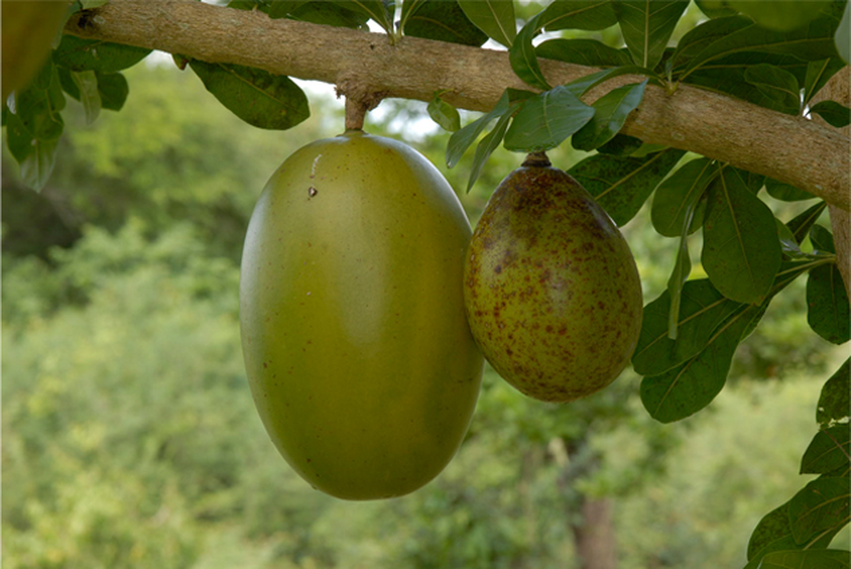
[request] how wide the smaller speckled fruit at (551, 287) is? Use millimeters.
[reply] 106
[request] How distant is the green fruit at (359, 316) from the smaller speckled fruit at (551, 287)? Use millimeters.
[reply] 126
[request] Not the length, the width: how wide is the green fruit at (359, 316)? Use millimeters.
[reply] 142
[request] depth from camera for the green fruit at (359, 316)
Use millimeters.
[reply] 783
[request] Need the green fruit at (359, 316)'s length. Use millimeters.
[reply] 236
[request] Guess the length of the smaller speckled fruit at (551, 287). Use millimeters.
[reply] 149
